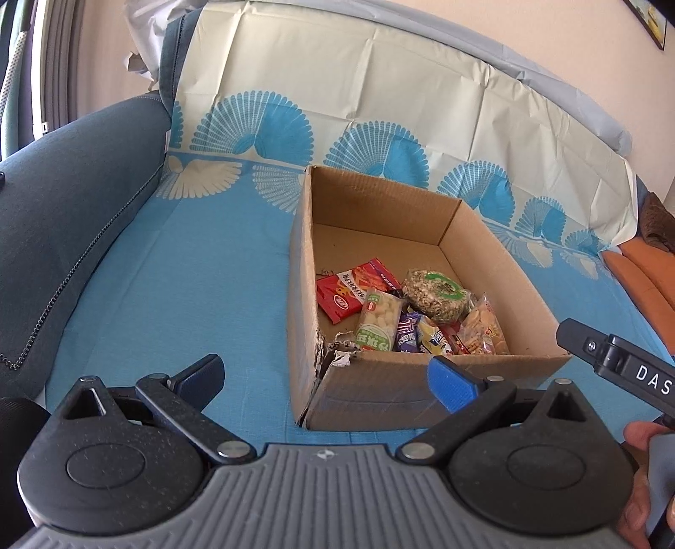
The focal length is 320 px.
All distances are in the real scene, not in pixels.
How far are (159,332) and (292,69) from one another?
59.9cm

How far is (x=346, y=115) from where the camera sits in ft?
2.101

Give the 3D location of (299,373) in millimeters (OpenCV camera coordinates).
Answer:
(-27, 81, 275)

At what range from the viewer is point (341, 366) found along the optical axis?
206 millimetres

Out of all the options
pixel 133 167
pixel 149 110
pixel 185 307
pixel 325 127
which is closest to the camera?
pixel 185 307

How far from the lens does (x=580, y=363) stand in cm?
46.2

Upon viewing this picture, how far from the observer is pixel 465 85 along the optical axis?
63.0 centimetres

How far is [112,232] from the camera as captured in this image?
0.406 m

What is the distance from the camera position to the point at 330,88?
23.93 inches

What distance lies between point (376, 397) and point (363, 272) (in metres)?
0.223

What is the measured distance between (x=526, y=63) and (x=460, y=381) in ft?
3.547

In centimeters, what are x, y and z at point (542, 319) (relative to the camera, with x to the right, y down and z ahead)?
(26.0, 4.4, 31.5)

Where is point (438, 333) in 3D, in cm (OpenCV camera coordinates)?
(12.9, 6.0, 35.0)

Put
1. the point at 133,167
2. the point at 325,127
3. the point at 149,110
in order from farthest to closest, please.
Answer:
1. the point at 325,127
2. the point at 149,110
3. the point at 133,167

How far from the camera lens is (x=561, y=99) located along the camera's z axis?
2.214 feet

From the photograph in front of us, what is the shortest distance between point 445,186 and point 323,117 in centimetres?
35.8

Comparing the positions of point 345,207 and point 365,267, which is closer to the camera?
point 365,267

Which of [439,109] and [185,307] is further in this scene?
[439,109]

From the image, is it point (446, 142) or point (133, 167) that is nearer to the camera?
point (133, 167)

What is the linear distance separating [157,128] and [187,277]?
0.355 m

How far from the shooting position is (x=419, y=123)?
2.220 ft

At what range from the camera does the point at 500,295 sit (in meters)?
0.399

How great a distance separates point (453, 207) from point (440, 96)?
354mm
